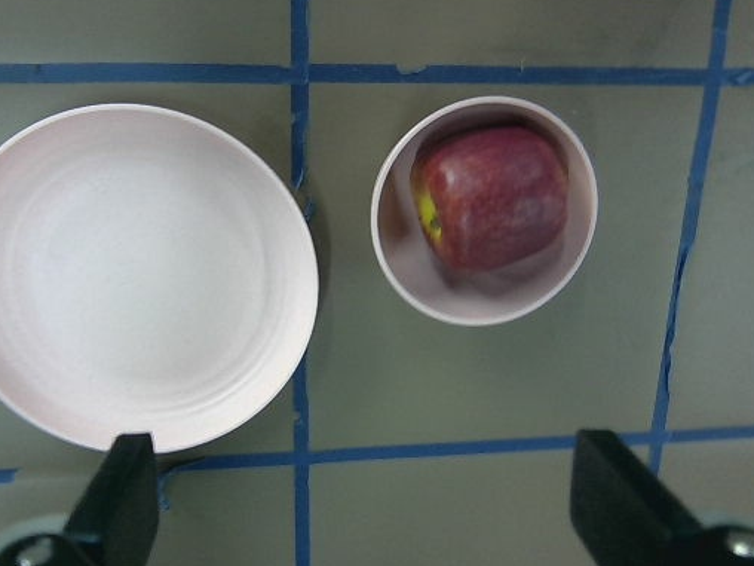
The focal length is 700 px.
(1) Looking at the gripper, is the bowl at pixel x=397, y=248 off to its left or its right?
Solution: right
(2) need to line the fingers up with the plate at pixel x=131, y=275, which way, left or right?
Solution: left
(3) how far ahead of the gripper tips is the bowl at pixel x=397, y=248 along its axis
Solution: 22.7 cm
(4) Tell me whether the apple at pixel x=493, y=198 sits left of the fingers.
Solution: nope
(5) How far forward must the end effector still travel before its fingertips come level with the apple at pixel x=493, y=198?
Solution: 19.3 cm
(6) in gripper-cam coordinates, is the bowl at pixel x=397, y=248 an up move or a down move?
Solution: up
(7) How much further along its pointing direction must the tool tip go to reach the level of the plate at pixel x=131, y=275?
Solution: 23.9 cm
